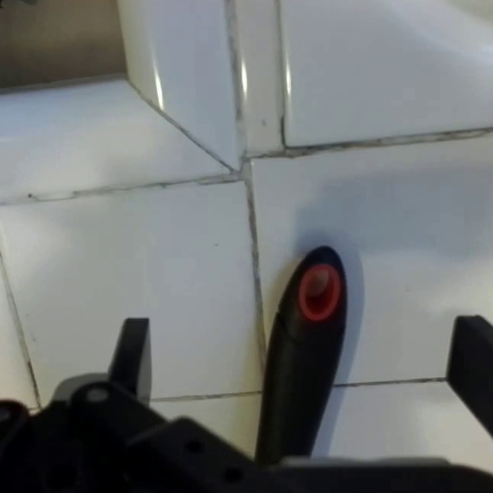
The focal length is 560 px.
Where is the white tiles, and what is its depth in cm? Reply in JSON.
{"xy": [126, 279], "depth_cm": 24.6}
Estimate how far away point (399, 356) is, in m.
0.254
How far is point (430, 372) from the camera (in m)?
0.256
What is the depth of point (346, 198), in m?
0.226
